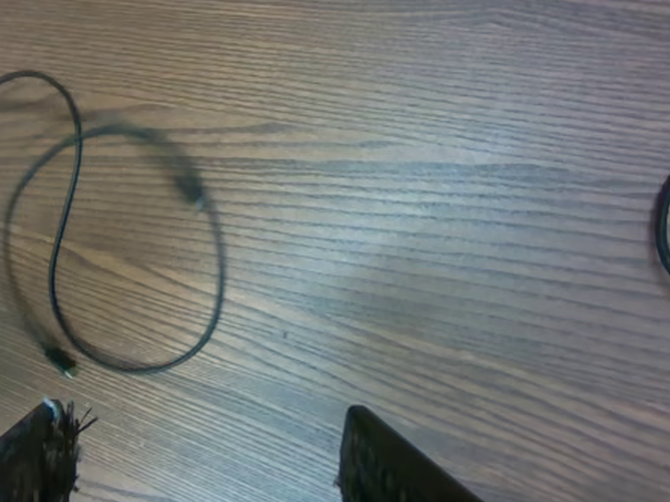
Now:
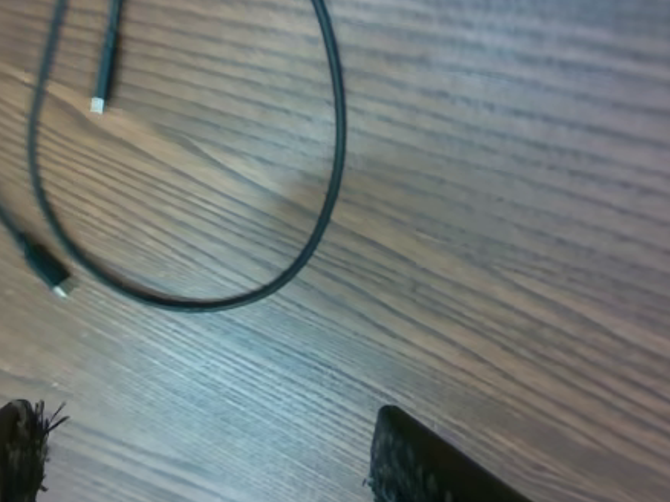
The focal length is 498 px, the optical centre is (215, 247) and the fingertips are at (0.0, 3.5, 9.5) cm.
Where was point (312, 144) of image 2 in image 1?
[211, 256]
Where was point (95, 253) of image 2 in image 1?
[92, 344]
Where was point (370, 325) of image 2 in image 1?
[264, 364]
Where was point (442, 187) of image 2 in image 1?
[287, 271]
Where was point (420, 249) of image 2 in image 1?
[283, 310]
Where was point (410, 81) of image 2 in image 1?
[257, 216]
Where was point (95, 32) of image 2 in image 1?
[88, 210]
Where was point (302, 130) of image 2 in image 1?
[204, 249]
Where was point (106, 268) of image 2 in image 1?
[99, 353]
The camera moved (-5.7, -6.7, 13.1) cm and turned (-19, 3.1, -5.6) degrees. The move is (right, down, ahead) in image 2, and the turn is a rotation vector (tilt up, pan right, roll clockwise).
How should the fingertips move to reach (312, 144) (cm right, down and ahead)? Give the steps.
Same point in image 1: (211, 256)
Lens distortion: small
With the camera's turn undone = (211, 256) rotated by (19, -3.1, 5.6) degrees = (190, 84)
Shift in x = 190 - 312 = -122 px
Pixels from centre = 190 - 215 = -25 px
Depth = (focal length * move right - pixels from centre * move ahead) / shift = (498 * (-5.7) - (-25) * 13.1) / (-122) = (-2838.6 - (-327.5)) / (-122) = -2511.1 / (-122) = 20.6 cm
Right of the camera = (x - centre x) * depth / focal length = (312 - 215) * 20.6 / 498 = 4.0 cm
Down from the camera = (y - centre y) * depth / focal length = (144 - 247) * 20.6 / 498 = -4.3 cm
Offset = (right, down, depth) - fingertips = (4.0, -4.3, 20.6) - (0.0, 3.5, 9.5) = (4.0, -7.8, 11.1) cm
If I closed now, would that point be between the fingertips? no
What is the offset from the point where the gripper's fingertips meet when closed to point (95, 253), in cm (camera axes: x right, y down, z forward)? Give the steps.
Same point in image 1: (92, 344)
Lens distortion: small
With the camera's turn undone = (92, 344) rotated by (19, -3.1, 5.6) degrees = (63, 164)
Shift in y = 164 - 253 = -89 px
Pixels from centre = 164 - 247 = -83 px
Depth = (focal length * move down - pixels from centre * move ahead) / shift = (498 * (-6.7) - (-83) * 13.1) / (-89) = (-3336.6 - (-1087.3)) / (-89) = -2249.3 / (-89) = 25.3 cm
Right of the camera = (x - centre x) * depth / focal length = (95 - 215) * 25.3 / 498 = -6.1 cm
Down from the camera = (y - centre y) * depth / focal length = (253 - 247) * 25.3 / 498 = 0.3 cm
Offset = (right, down, depth) - fingertips = (-6.1, 0.3, 25.3) - (0.0, 3.5, 9.5) = (-6.1, -3.2, 15.8) cm
If I closed now, would that point be between the fingertips? no
